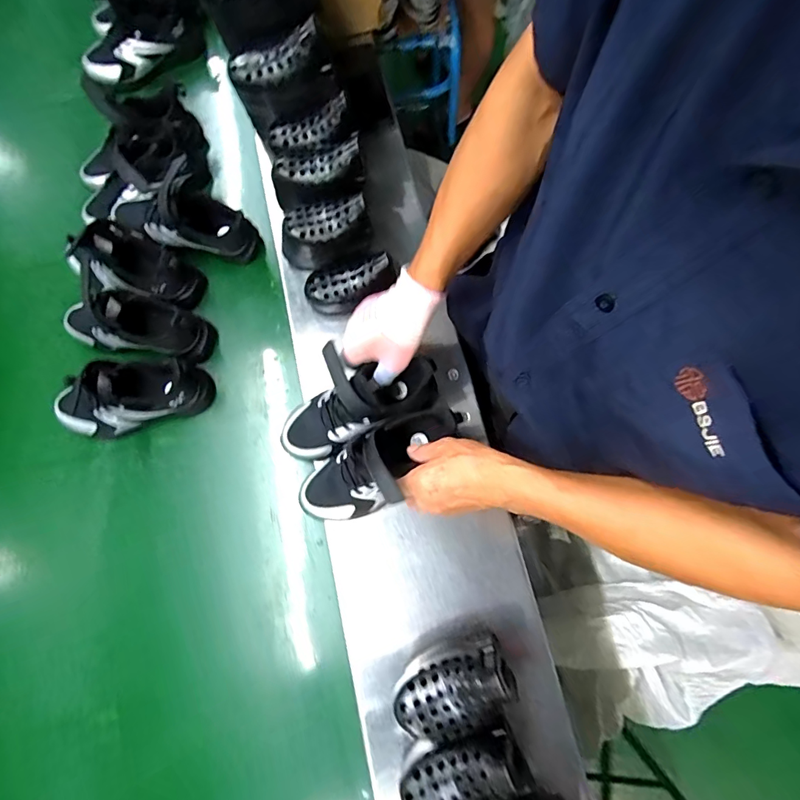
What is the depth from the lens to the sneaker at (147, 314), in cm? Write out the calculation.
Edge pixels: (75, 304), (210, 358)
Real span parallel to the image plane ≈ 21.0 cm
Apparent span = √((210 − 75)² + (358 − 304)²) = 145 px
Focal length ≈ 440 px
Distance = focal length × real span / apparent span = 440 × 21.0 / 145 = 63.7 cm
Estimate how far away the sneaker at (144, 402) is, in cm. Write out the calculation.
Edge pixels: (55, 399), (213, 401)
Real span parallel to the image plane ≈ 21.8 cm
Apparent span = √((213 − 55)² + (401 − 399)²) = 158 px
Distance = focal length × real span / apparent span = 440 × 21.8 / 158 = 60.7 cm
